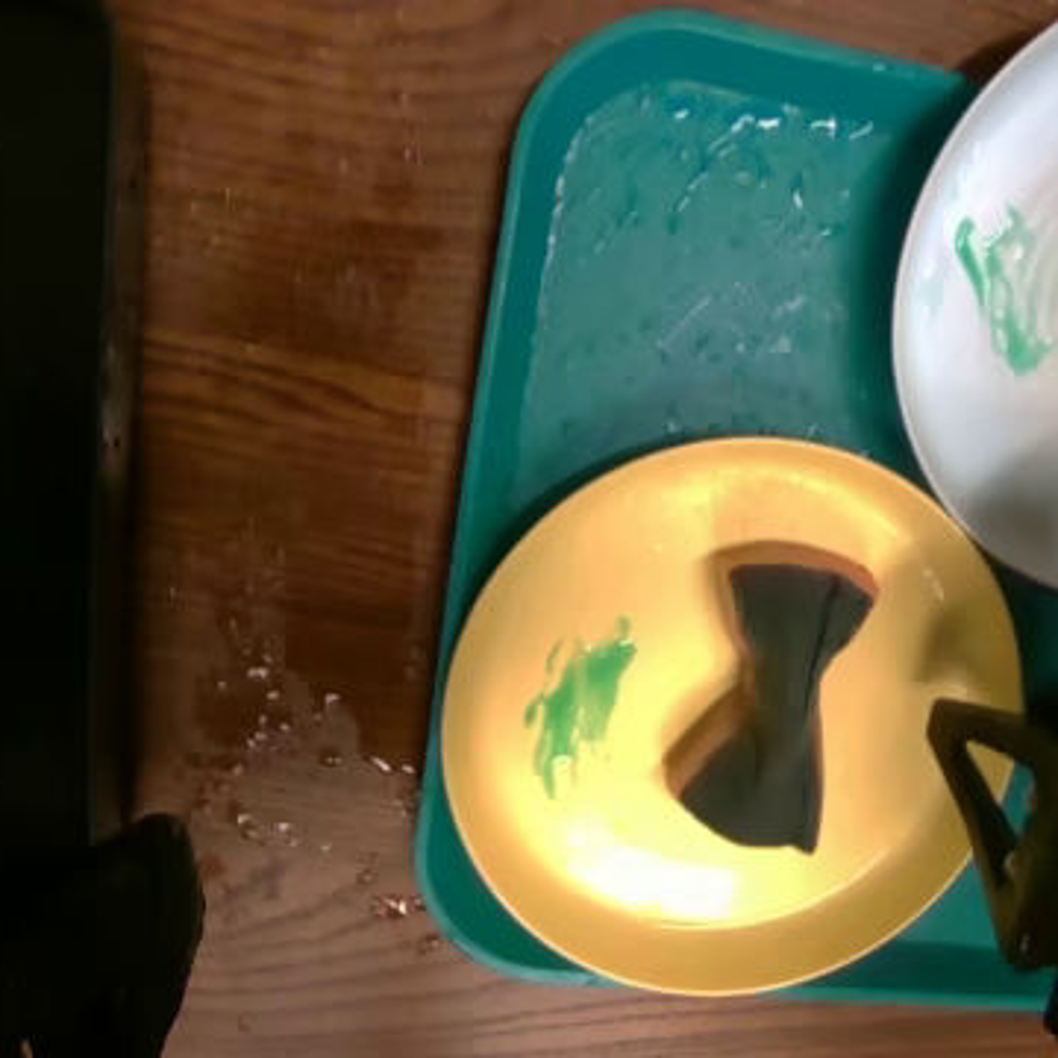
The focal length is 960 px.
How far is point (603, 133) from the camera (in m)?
0.28
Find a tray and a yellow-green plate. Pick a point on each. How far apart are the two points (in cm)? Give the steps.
Tray: at (724, 157), depth ≈ 28.8 cm
Yellow-green plate: at (592, 662), depth ≈ 31.0 cm
Difference across the image ≈ 16.1 cm
Depth difference = 31.0 − 28.8 = 2.2 cm
Straight-line distance = √(difference across the image² + depth difference²) = √(16.1² + 2.2²) = 16.2 cm
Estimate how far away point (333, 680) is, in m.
0.30
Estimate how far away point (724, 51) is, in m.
0.27
